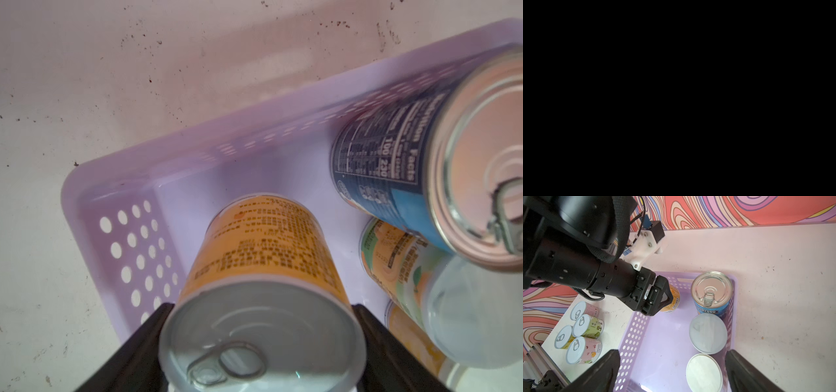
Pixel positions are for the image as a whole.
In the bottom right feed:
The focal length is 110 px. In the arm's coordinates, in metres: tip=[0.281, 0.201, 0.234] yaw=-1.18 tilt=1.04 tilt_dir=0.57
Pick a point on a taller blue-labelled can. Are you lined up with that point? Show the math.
Taller blue-labelled can: at (711, 291)
Going straight down, the gripper lands at: (696, 362)
Gap right in the picture ≈ 0.051 m
Gap up in the picture ≈ 0.125 m
Picture right, in the arm's axes = (cos(yaw), sin(yaw)) = (cos(-1.18), sin(-1.18)) = (0.381, -0.925)
Picture up, in the arm's axes = (-sin(yaw), cos(yaw)) = (0.925, 0.381)
Move = gap right * picture right + gap up * picture up = 0.051 * (0.381, -0.925) + 0.125 * (0.925, 0.381) = (0.135, 0.000) m
New position = tip + move = (0.281, 0.201) + (0.135, 0.000) = (0.416, 0.201) m
Length of the move = sqrt(0.135^2 + 0.000^2) = 0.135 m
Lined up (within 0.02 m)? 0.135 >= 0.02, so no
